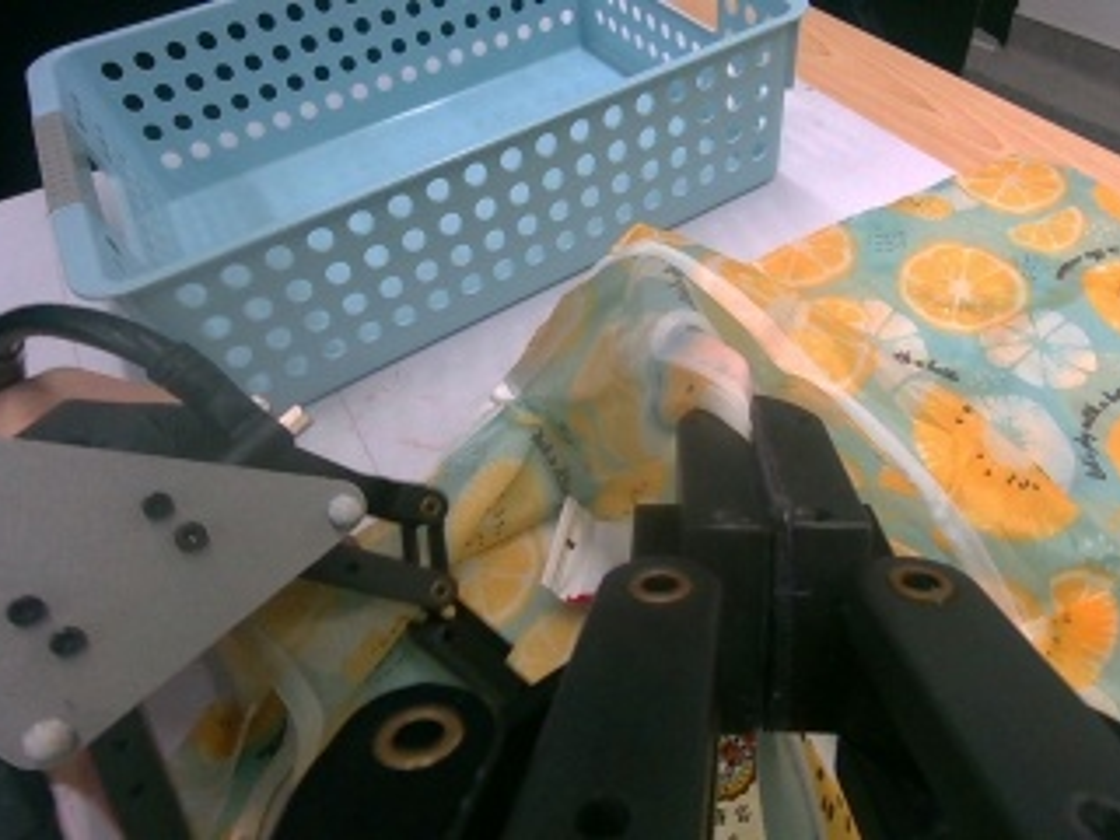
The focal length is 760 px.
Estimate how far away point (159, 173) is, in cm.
39.5
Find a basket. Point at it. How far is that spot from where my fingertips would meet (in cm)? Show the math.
Where the fingertips would meet: pixel (734, 463), depth ≈ 11.2 cm
Basket: pixel (344, 166), depth ≈ 41.4 cm
Forward = object depth − fingertip depth = 41.4 − 11.2 = 30.2 cm
Right of the fingertips ≈ -18.9 cm
Down from the fingertips ≈ -14.5 cm
Distance = √(forward² + right² + down²) = √(30.2² + (-18.9)² + (-14.5)²) = 38.5 cm
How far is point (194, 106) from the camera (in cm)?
38.7
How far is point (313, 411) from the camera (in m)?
0.306
